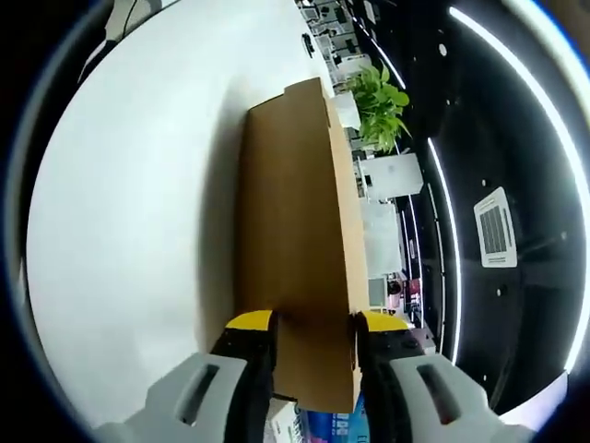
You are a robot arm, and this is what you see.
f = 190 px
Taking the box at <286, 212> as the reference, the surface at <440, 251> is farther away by 4.337 metres.
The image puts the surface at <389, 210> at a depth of 1.222 metres.
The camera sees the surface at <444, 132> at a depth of 2.840 metres.
